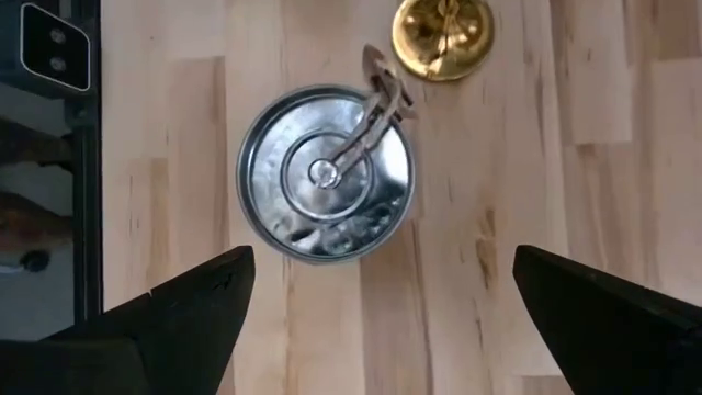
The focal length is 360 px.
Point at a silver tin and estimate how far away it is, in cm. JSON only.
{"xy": [325, 225], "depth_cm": 14.9}
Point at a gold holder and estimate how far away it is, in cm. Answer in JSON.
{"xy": [442, 27], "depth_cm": 22.3}
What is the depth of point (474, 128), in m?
0.234
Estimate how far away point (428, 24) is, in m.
0.225
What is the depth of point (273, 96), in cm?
24.5
